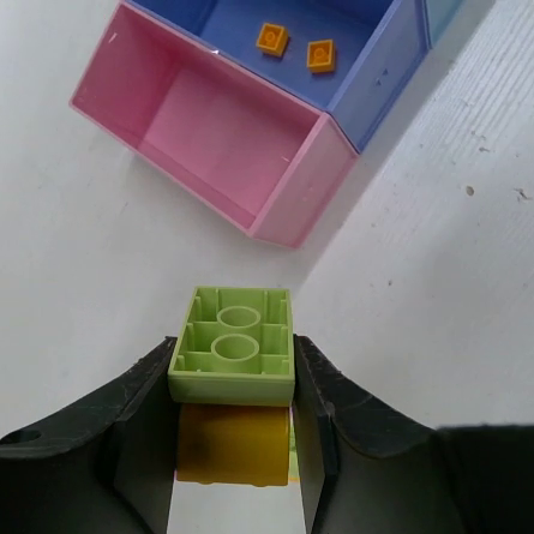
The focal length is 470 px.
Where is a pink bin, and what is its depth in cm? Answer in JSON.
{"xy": [267, 159], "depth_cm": 32.3}
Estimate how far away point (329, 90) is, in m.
0.305
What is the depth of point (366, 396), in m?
0.095
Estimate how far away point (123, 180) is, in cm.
37.8
